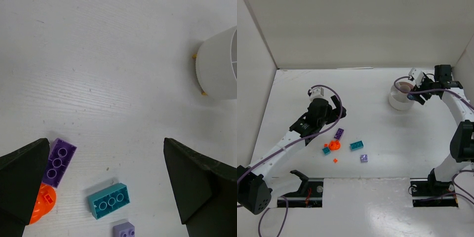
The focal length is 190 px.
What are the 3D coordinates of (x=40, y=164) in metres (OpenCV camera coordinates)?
(-0.054, 0.032, 0.132)

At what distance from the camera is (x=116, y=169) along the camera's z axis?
33.7cm

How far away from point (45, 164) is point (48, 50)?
203mm

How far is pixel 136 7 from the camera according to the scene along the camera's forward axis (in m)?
0.370

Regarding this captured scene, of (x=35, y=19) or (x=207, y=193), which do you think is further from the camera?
(x=35, y=19)

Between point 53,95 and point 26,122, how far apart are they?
55 mm

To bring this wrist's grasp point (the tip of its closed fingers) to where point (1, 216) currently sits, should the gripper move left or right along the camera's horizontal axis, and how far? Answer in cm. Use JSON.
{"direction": "left", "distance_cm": 4.4}

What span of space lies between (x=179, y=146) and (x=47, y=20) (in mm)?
274

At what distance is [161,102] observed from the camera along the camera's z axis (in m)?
0.393

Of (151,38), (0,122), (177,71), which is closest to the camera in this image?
(0,122)

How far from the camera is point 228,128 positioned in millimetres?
509

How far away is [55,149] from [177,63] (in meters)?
0.312

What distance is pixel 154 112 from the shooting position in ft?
1.261

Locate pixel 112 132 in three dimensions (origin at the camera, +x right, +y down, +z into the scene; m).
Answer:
(-0.010, 0.024, 0.335)

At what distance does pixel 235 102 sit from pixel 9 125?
0.543 meters

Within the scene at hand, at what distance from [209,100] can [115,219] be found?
34.4cm

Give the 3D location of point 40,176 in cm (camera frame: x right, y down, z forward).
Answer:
(-5.4, 4.1, 13.2)

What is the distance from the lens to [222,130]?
1.623ft

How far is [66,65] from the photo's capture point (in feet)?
0.977

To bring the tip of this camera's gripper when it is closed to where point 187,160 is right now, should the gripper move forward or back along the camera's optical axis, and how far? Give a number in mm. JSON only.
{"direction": "back", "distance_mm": 45}

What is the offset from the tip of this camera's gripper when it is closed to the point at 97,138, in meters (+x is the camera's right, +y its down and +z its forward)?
(-0.025, 0.015, 0.171)

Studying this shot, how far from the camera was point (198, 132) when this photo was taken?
0.448 metres

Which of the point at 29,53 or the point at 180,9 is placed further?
the point at 180,9

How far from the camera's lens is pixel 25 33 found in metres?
0.270

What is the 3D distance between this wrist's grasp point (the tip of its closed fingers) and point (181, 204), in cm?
6.7

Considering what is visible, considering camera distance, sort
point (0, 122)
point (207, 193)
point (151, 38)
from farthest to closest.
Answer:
1. point (151, 38)
2. point (0, 122)
3. point (207, 193)
